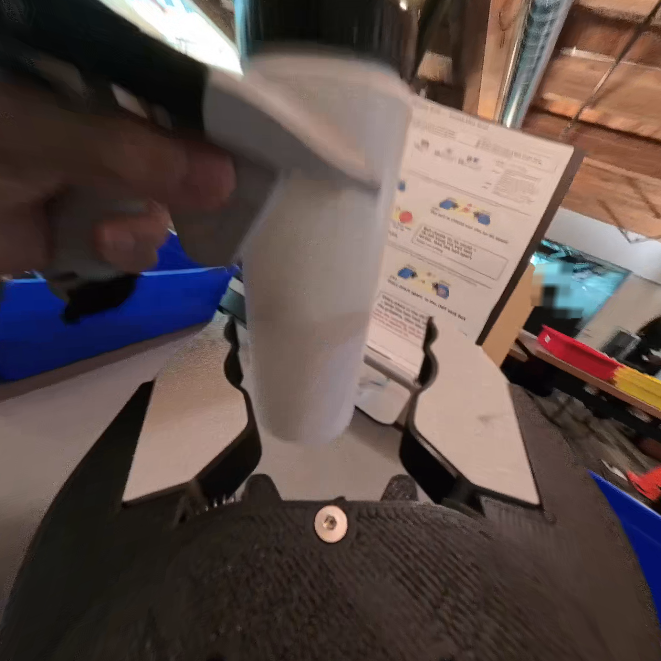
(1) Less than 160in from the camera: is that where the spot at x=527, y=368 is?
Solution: Yes.
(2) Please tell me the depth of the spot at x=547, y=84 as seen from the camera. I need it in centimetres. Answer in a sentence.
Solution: The spot at x=547, y=84 is at a depth of 318.3cm.
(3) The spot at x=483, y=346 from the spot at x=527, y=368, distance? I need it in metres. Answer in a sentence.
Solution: As the crow flies, the spot at x=483, y=346 to the spot at x=527, y=368 is 1.549m.
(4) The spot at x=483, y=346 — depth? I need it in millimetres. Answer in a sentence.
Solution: The spot at x=483, y=346 sits 355mm from the camera.
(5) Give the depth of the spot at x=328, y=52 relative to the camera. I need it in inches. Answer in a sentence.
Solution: In camera coordinates, the spot at x=328, y=52 has a depth of 3.2in.
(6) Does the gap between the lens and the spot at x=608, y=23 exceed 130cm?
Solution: Yes.
